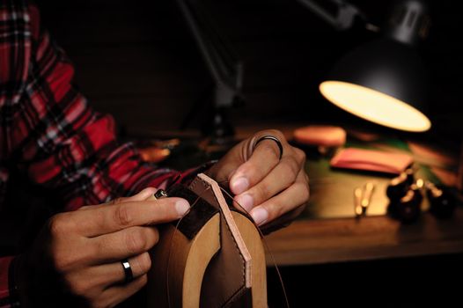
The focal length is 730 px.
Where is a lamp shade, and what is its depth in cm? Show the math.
Pixel: (381, 85)
Opposite edges: (333, 68), (425, 101)
Apparent size = sqrt((425 - 333)**2 + (101 - 68)**2) = 98 px
Real size ~ 14.0 cm
Distance from the camera = focal length * real size / apparent size = 730 * 14.0 / 98 = 104.3 cm
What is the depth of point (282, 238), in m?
1.035
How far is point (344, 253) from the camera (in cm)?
100.4
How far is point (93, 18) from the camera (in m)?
1.476
